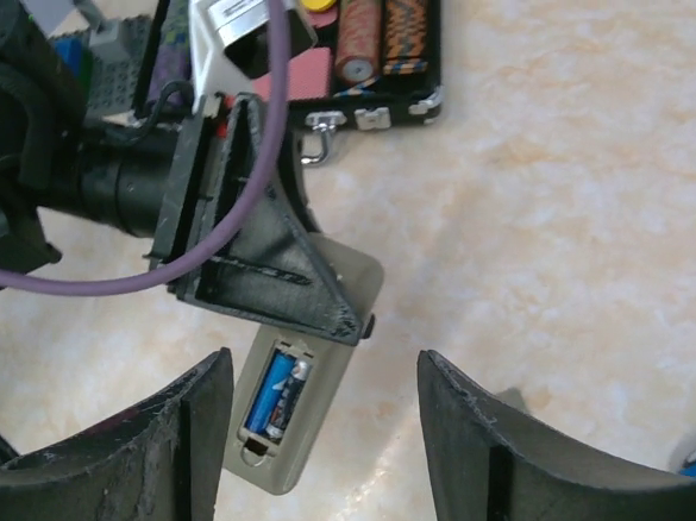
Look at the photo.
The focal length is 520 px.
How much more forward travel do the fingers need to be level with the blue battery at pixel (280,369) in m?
That'd be 0.054 meters.
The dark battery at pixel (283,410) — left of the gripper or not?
yes
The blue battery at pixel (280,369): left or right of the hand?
Hmm, left.
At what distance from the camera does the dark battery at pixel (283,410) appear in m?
That's 0.255 meters.
